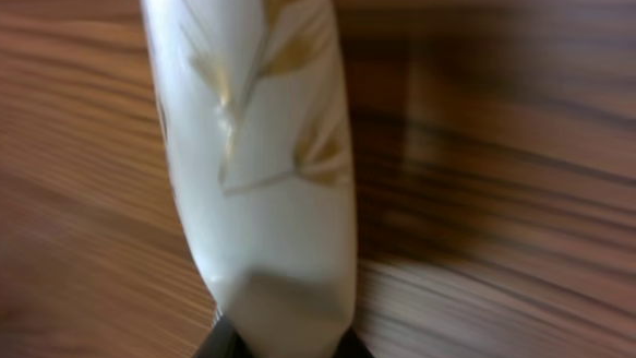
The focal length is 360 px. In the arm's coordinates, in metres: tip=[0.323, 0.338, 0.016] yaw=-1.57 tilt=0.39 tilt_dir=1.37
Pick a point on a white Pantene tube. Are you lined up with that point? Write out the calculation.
White Pantene tube: pixel (247, 61)
Going straight down, the gripper lands at: (312, 272)
Error right in the image ≈ -0.004 m
Error up in the image ≈ 0.066 m
Image right, in the arm's axes = (cos(yaw), sin(yaw)) = (cos(-1.57), sin(-1.57)) = (0.001, -1.000)
Image up, in the arm's axes = (-sin(yaw), cos(yaw)) = (1.000, 0.001)
Move = error right × image right + error up × image up = -0.004 × (0.001, -1.000) + 0.066 × (1.000, 0.001) = (0.066, 0.004) m
New position = tip + move = (0.323, 0.338) + (0.066, 0.004) = (0.389, 0.342) m
Length of the move = √(0.066² + 0.004²) = 0.066 m
Lined up (within 0.02 m)? 0.066 ≥ 0.02, so no
